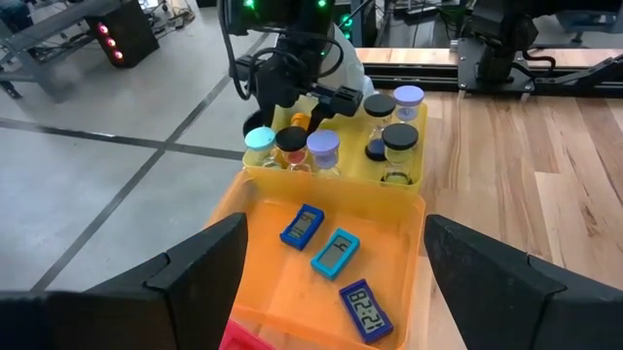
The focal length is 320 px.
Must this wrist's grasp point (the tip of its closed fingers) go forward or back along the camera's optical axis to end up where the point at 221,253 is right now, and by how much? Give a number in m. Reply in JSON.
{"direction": "back", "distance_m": 0.035}

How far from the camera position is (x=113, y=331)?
0.042 meters

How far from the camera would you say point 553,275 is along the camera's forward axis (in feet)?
0.211

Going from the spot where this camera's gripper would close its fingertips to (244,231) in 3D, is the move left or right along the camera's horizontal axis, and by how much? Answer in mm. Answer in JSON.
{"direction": "left", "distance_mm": 29}

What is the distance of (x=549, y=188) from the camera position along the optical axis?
1.429ft

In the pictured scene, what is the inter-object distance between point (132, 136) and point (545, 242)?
245.3 cm

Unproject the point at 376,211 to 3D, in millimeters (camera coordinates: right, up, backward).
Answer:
(85, -45, -428)

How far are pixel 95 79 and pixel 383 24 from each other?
2.729m

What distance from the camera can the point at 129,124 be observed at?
92.73 inches

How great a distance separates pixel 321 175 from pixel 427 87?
1.173ft

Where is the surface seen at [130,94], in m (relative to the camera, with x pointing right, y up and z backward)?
(-1.572, 0.719, -2.696)

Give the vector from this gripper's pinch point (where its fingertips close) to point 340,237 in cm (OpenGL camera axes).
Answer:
(2.5, -5.9, -30.3)

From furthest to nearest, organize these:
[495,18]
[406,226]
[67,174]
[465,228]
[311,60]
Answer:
[67,174] > [495,18] > [406,226] > [311,60] > [465,228]

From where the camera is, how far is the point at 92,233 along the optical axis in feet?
5.392

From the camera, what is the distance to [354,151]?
21.37 inches

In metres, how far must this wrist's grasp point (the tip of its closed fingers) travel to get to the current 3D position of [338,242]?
0.305

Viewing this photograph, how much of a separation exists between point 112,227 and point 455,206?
1768mm

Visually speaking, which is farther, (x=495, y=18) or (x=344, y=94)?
(x=495, y=18)

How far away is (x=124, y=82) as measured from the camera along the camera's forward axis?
2.882 metres

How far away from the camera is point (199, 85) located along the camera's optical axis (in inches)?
103.73

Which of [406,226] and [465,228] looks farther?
[406,226]

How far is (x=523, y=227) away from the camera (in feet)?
1.318

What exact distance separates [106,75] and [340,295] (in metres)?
3.552

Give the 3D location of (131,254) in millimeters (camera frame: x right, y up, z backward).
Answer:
(-879, -370, -1516)

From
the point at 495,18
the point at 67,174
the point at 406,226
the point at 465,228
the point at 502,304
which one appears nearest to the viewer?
the point at 502,304

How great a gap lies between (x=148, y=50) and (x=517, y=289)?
3862mm

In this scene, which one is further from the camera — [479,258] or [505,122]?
[505,122]
